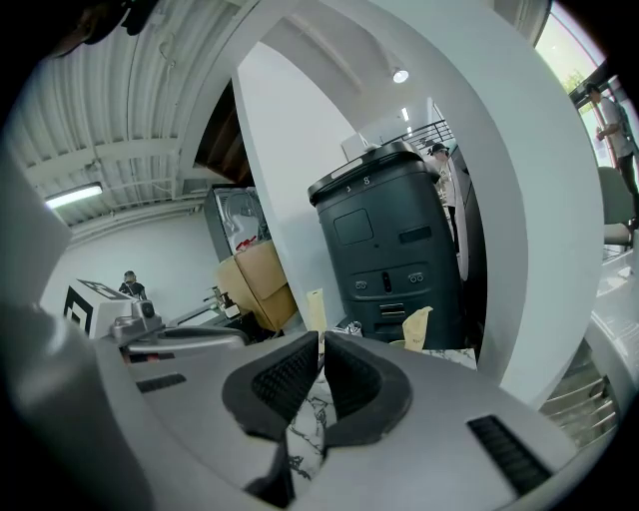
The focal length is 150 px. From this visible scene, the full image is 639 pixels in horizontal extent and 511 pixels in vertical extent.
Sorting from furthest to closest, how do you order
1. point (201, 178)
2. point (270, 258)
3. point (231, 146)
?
point (201, 178), point (231, 146), point (270, 258)

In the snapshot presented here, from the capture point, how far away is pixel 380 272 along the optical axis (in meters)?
0.576

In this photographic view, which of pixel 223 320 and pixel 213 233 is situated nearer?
pixel 223 320

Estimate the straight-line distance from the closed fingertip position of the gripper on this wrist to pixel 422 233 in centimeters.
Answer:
52.7

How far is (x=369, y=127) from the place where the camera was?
12.966ft

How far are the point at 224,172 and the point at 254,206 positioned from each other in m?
1.024

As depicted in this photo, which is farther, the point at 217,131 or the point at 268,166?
the point at 217,131

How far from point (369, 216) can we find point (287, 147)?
30.70 inches

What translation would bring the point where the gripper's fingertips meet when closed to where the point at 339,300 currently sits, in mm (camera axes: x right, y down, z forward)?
(134, 248, 883)

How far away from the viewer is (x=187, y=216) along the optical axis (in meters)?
2.503

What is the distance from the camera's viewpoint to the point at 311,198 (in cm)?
63.6

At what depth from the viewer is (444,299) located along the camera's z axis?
1.555ft

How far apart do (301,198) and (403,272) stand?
2.283 ft

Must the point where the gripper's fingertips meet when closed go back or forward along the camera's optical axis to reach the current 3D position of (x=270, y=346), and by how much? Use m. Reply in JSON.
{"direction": "back", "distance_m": 0.025}

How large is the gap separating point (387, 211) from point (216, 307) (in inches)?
53.44

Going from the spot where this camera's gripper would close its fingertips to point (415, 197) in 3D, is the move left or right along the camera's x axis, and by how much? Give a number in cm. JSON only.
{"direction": "right", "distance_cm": 33.5}

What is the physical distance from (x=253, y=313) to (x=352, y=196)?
0.756 metres

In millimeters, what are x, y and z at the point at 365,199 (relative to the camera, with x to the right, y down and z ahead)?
(168, -216, 533)

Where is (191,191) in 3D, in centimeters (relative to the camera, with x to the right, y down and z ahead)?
(-230.4, -116.2, 205.4)

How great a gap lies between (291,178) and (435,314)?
3.329 feet

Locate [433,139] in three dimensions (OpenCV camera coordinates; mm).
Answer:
(3647, -3806, 3445)

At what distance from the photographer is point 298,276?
0.759 metres

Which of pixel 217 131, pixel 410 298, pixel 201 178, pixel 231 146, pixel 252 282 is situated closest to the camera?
pixel 410 298

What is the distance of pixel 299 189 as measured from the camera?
874mm

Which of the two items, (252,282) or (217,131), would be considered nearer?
(252,282)

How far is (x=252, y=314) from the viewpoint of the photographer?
73.5cm

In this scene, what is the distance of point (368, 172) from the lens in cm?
50.1
